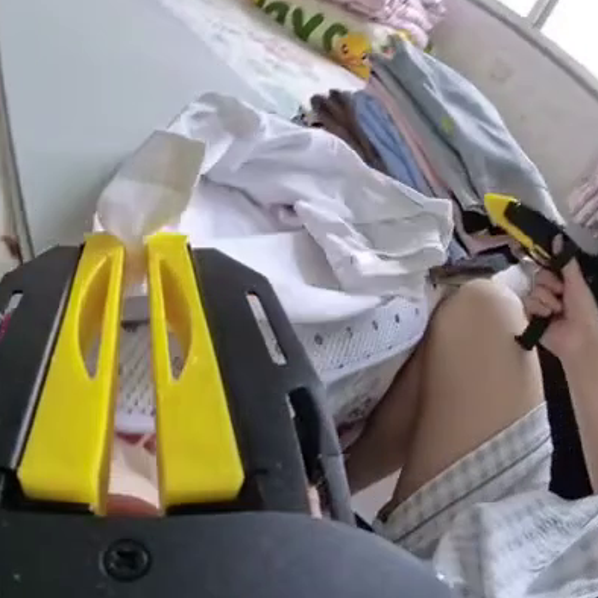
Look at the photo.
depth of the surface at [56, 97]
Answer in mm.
Approximately 420 millimeters
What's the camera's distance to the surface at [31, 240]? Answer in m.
Approximately 0.289 meters
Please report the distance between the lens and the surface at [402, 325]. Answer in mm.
Approximately 576 millimeters
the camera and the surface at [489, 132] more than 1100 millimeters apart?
No
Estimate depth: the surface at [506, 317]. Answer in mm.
Approximately 620 millimeters
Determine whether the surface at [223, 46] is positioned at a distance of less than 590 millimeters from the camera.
No
